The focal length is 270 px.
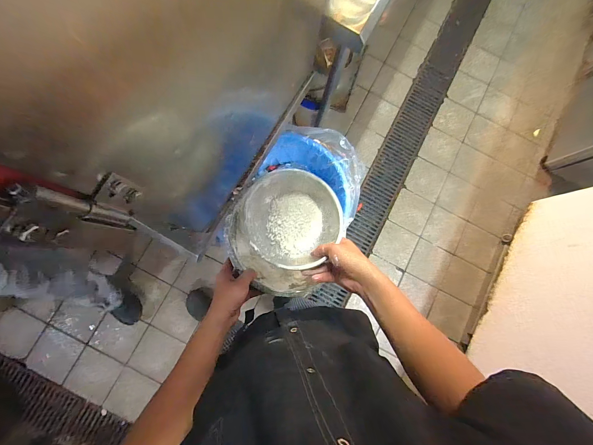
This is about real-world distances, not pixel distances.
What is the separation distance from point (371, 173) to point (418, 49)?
0.85 meters

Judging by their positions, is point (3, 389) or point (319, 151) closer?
point (319, 151)

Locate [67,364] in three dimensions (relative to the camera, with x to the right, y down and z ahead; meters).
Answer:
(-1.088, 0.675, 1.290)

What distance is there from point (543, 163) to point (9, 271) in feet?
8.23

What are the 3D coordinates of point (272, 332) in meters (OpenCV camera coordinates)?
(-0.038, 0.171, 0.423)

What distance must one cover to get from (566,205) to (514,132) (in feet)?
1.88

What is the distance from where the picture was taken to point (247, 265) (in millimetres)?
595

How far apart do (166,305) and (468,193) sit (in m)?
1.74

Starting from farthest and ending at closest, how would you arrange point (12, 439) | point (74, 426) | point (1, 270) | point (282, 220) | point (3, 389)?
1. point (3, 389)
2. point (74, 426)
3. point (12, 439)
4. point (1, 270)
5. point (282, 220)

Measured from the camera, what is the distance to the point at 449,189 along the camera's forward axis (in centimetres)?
152.6

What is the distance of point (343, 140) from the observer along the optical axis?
94.0 cm

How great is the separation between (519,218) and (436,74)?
3.251 ft

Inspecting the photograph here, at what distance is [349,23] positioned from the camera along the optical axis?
61.9 centimetres

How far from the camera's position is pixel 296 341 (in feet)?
1.23

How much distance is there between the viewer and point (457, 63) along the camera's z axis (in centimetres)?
170.2

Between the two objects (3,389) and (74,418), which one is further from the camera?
(3,389)

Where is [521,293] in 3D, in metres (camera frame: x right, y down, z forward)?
(1.072, 0.336, 1.299)

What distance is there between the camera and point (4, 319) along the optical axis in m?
1.35

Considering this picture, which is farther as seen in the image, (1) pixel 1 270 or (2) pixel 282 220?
(1) pixel 1 270

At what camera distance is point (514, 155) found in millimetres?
1655

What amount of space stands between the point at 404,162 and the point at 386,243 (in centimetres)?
47.6

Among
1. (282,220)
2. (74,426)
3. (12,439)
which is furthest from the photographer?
(74,426)

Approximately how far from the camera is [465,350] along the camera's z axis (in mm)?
1459
